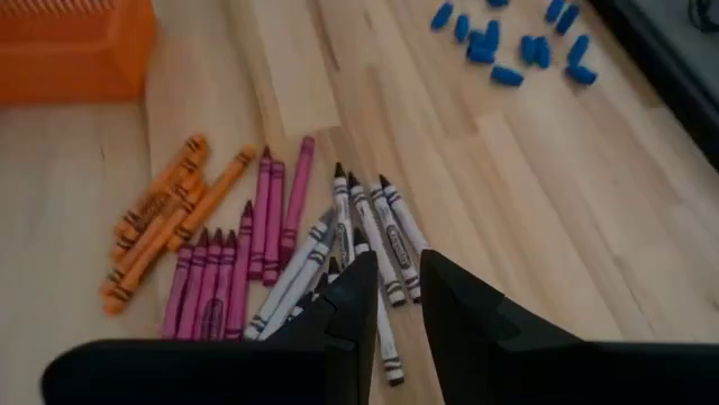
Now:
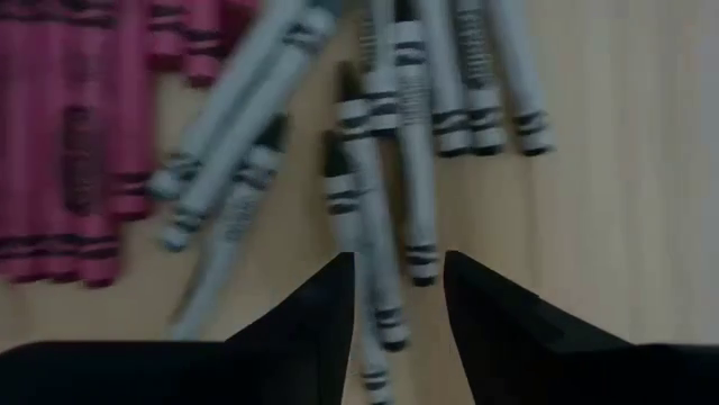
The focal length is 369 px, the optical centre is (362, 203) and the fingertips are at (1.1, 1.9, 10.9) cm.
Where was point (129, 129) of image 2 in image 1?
[236, 308]
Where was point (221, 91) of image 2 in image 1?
[279, 285]
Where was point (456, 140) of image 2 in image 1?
[397, 296]
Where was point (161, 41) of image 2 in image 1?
[254, 266]
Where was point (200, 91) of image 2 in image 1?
[269, 287]
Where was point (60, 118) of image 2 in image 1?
[208, 305]
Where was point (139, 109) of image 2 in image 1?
[241, 298]
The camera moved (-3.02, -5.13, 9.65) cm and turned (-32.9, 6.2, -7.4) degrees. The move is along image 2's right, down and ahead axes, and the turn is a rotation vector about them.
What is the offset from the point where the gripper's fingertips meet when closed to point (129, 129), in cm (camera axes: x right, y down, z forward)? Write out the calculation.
Match in image 1: (236, 308)
Lens distortion: small
Without the rotation = (236, 308) rotated by (32.9, -6.2, 7.4) degrees = (187, 69)
Shift in y = 69 - 129 = -60 px
Pixels from centre = 69 - 203 = -134 px
Depth = (focal length * move down - pixels from centre * move ahead) / shift = (369 * (-5.13) - (-134) * 9.65) / (-60) = (-1892.97 - (-1293.1)) / (-60) = -599.87 / (-60) = 10.0 cm
Right of the camera = (x - centre x) * depth / focal length = (129 - 362) * 10.0 / 369 = -6.3 cm
Down from the camera = (y - centre y) * depth / focal length = (129 - 203) * 10.0 / 369 = -2.0 cm
From the fingertips = (right, down, depth) - fingertips = (-6.3, -2.0, 10.0) - (1.1, 1.9, 10.9) = (-7.4, -3.9, -0.9) cm
Would closing now pinch that exact spot? no
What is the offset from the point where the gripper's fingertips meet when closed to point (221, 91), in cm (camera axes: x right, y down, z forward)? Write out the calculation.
Match in image 1: (279, 285)
Lens distortion: small
Without the rotation = (279, 285) rotated by (32.9, -6.2, 7.4) degrees = (233, 50)
Shift in y = 50 - 91 = -41 px
Pixels from centre = 50 - 203 = -153 px
Depth = (focal length * move down - pixels from centre * move ahead) / shift = (369 * (-5.13) - (-153) * 9.65) / (-41) = (-1892.97 - (-1476.45)) / (-41) = -416.52 / (-41) = 10.2 cm
Right of the camera = (x - centre x) * depth / focal length = (221 - 362) * 10.2 / 369 = -3.9 cm
Down from the camera = (y - centre y) * depth / focal length = (91 - 203) * 10.2 / 369 = -3.1 cm
From the fingertips = (right, down, depth) - fingertips = (-3.9, -3.1, 10.2) - (1.1, 1.9, 10.9) = (-5.0, -5.0, -0.7) cm
Would closing now pinch that exact spot? no
